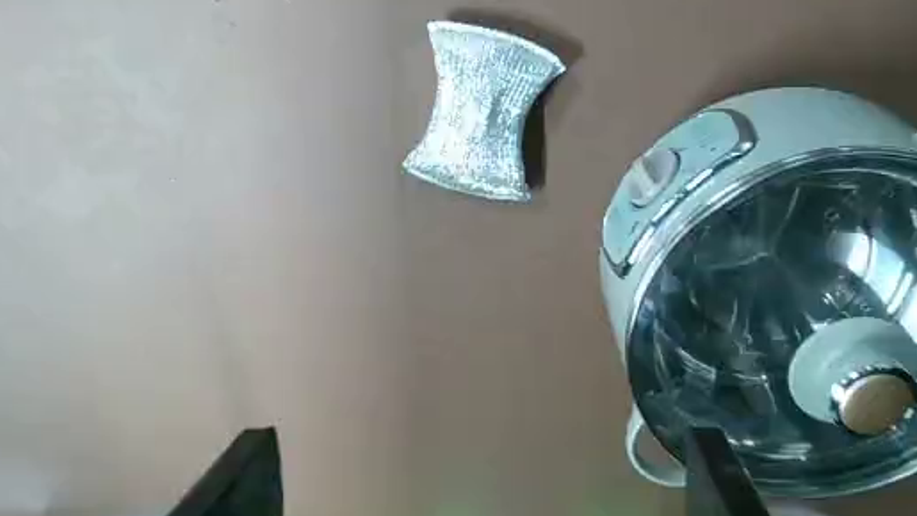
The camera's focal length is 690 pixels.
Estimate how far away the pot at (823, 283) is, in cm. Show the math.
Actual size ≈ 26.3 cm
Opposite edges: (814, 496), (829, 92)
Size in the image = sqrt((829 - 814)^2 + (496 - 92)^2) = 404 px
Distance from the camera = focal length * actual size / size in the image = 690 * 26.3 / 404 = 44.9 cm
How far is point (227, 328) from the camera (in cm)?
56.2
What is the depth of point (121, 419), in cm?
59.9
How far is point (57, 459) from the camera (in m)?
0.618
